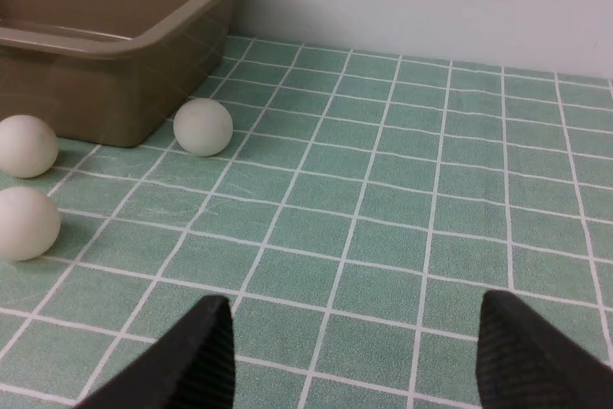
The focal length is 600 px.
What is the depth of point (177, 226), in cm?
37.3
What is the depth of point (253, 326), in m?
0.310
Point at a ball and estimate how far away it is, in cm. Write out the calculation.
Location: (18, 223)
Endpoints: (2, 256), (35, 190)
Span in pixels = √((35 − 2)² + (256 − 190)²) = 74 px
Physical span ≈ 4.0 cm
Distance = focal length × physical span ÷ span in pixels = 600 × 4.0 ÷ 74 = 32.4 cm
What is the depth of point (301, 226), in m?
0.380
